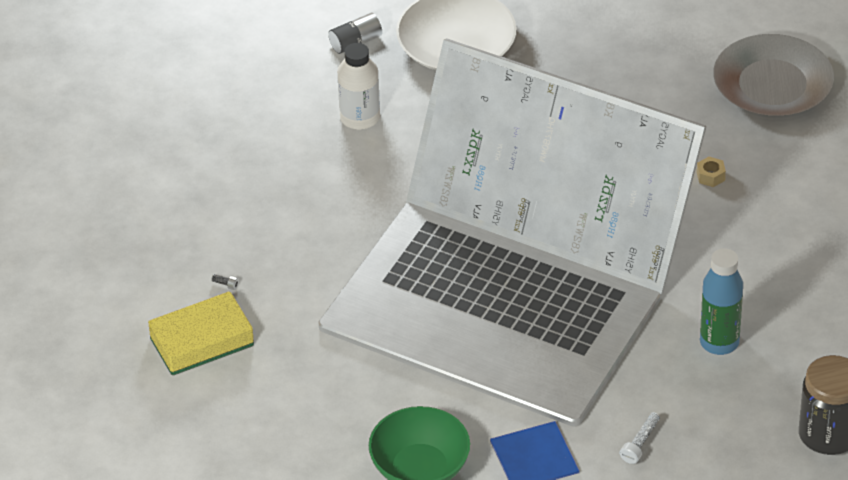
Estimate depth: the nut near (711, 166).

Around 3.86 m.

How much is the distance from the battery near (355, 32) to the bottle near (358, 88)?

Around 0.15 m.

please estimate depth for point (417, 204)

Around 3.82 m.

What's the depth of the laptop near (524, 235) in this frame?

Around 3.77 m.

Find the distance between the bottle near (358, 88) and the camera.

Around 3.88 m.

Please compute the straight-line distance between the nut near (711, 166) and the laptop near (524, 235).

Around 0.26 m.

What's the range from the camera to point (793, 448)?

Around 3.55 m.

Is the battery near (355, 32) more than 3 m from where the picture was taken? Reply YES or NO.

YES.

